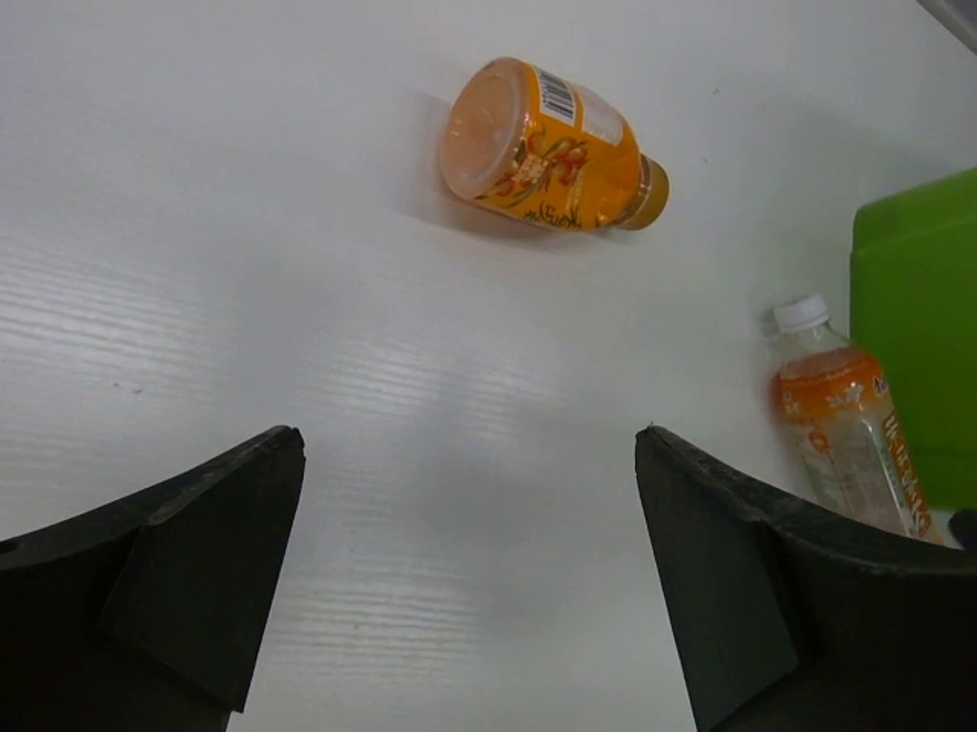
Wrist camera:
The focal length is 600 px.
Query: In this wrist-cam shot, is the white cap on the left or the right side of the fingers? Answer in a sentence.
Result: With respect to the fingers, the white cap is located on the right.
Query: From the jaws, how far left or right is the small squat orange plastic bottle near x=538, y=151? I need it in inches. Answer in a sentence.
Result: To be in line with the small squat orange plastic bottle near x=538, y=151, the fingertips should slide 1 inch to the right.
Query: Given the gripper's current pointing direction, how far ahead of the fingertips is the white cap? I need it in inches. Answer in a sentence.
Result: The remaining forward travel before the fingers are even with the white cap is 7 inches.
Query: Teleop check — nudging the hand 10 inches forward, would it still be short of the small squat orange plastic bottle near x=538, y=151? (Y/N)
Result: N
